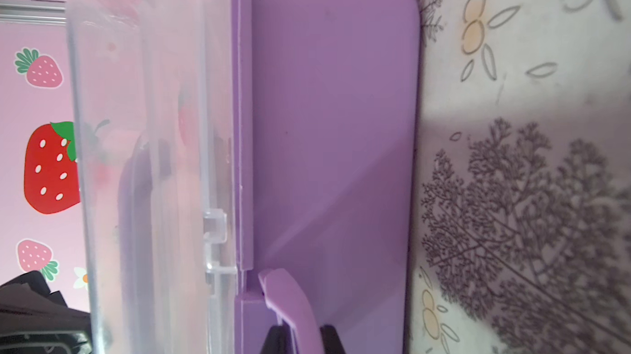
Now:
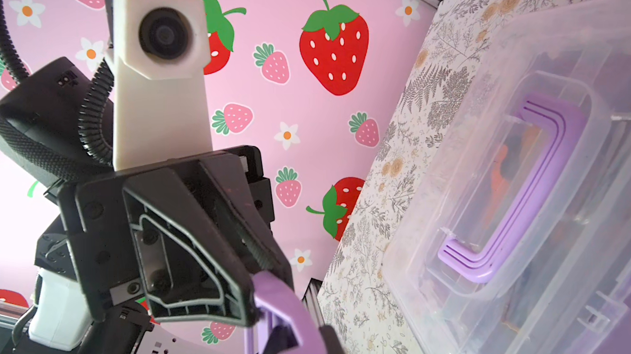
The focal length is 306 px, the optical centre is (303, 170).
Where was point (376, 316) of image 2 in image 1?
out of view
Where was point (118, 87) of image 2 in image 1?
moved
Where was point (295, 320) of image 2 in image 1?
moved
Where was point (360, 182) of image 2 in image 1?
hidden
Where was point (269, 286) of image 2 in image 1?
moved
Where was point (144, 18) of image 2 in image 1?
moved
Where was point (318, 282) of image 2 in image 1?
out of view
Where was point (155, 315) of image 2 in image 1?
moved
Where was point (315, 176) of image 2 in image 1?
hidden
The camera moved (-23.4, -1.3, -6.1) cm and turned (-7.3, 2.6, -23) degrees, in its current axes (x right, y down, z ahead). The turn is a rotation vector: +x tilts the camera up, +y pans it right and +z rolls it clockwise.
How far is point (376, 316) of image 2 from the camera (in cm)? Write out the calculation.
Match in image 1: out of view, so can't triangulate
Depth by eye ≈ 50.8 cm
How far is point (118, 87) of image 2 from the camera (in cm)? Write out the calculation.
Match in image 1: it moved, so can't triangulate
Depth by eye ≈ 13.7 cm
